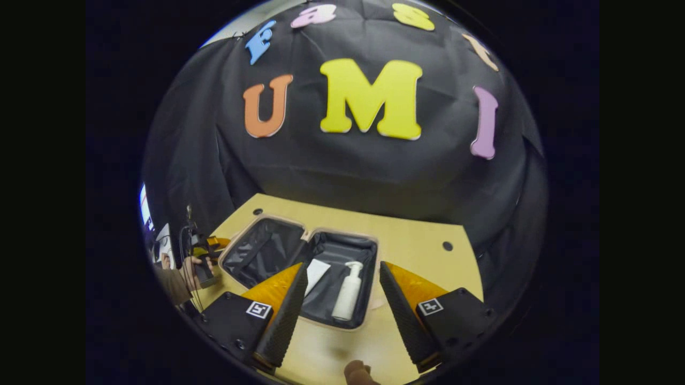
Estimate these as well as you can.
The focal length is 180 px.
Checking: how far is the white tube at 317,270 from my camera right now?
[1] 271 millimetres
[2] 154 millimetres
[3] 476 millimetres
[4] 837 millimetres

[3] 476 millimetres

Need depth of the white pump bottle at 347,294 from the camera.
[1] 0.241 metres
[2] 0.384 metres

[2] 0.384 metres

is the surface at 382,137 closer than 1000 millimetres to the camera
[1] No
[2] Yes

[2] Yes

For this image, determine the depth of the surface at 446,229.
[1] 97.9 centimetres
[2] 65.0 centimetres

[2] 65.0 centimetres

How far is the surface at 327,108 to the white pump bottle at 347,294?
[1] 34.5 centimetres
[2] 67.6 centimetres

[2] 67.6 centimetres

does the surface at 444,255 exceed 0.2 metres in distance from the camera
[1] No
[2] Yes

[2] Yes

